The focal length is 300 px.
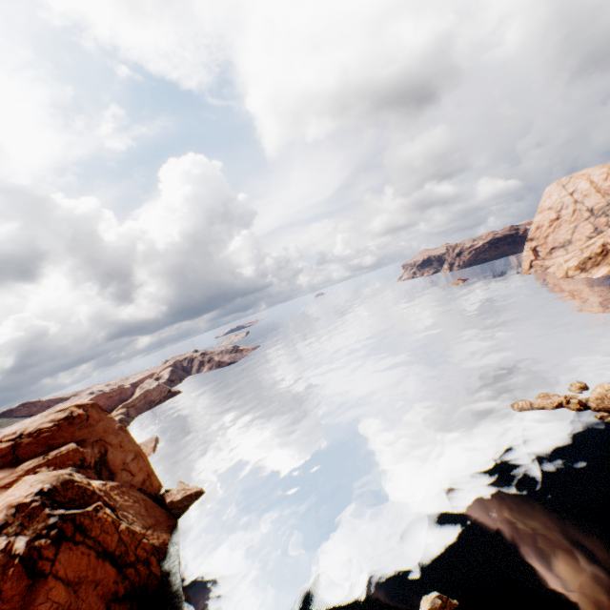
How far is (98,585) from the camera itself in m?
26.7

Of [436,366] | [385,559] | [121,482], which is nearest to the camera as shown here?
[385,559]

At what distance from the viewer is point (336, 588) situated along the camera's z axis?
25.9 meters

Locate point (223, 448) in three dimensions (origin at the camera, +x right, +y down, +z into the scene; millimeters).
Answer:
(-15964, 28101, 59750)

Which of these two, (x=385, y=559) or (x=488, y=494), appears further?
(x=488, y=494)

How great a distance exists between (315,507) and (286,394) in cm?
4182

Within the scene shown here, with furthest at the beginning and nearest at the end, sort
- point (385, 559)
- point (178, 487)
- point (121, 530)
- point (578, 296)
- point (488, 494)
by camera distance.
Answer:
point (578, 296) → point (178, 487) → point (121, 530) → point (488, 494) → point (385, 559)

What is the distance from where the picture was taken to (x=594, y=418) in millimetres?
33719

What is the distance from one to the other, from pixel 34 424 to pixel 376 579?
49018 mm

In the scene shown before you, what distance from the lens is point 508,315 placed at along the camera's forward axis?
74.5m

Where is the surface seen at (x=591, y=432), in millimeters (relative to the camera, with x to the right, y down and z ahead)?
(30138, 13389, 32094)

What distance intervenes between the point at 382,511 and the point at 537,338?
4625 cm

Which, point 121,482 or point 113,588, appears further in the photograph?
point 121,482

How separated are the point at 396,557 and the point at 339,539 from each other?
6.06m

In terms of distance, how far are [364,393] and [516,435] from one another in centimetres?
2867

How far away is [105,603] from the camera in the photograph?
2642 centimetres

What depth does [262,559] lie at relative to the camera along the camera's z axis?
103 feet

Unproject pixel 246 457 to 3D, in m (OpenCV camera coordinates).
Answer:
(-10.24, 26.56, 53.28)

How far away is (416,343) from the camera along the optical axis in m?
79.0

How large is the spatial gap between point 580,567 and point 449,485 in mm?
11457

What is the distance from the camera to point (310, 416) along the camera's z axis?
2361 inches

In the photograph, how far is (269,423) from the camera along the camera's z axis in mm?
63375

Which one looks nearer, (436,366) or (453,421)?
(453,421)
